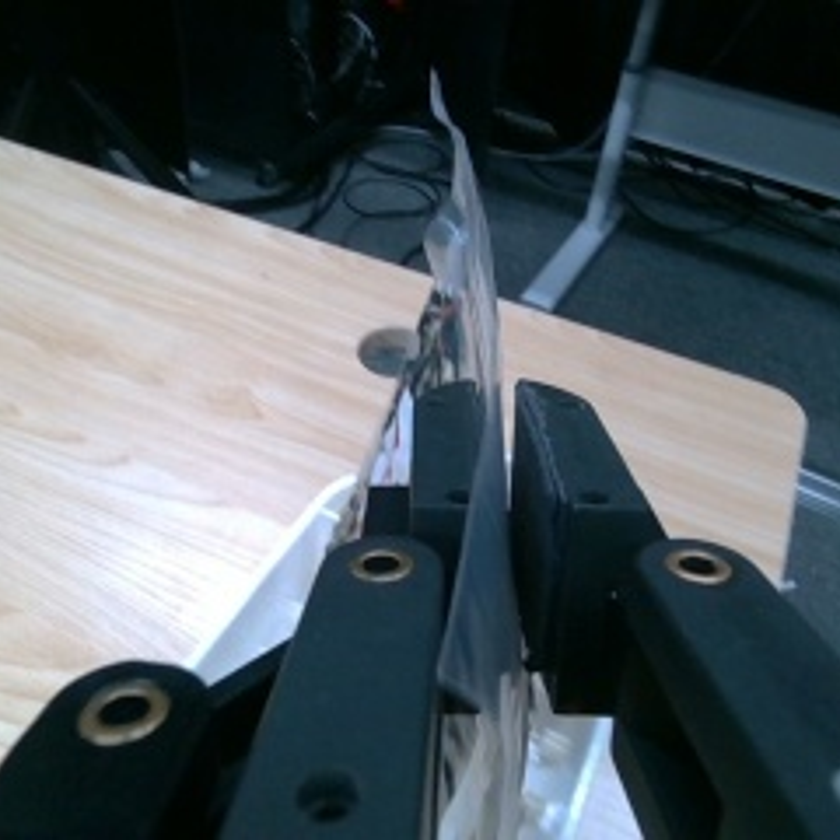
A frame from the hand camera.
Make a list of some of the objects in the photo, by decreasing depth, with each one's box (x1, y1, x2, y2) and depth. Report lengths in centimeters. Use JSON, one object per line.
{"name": "black cable", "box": [490, 119, 609, 164], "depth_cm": 191.6}
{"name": "black cable", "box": [343, 175, 441, 220], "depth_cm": 181.2}
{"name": "black cable", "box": [196, 172, 326, 214], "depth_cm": 180.8}

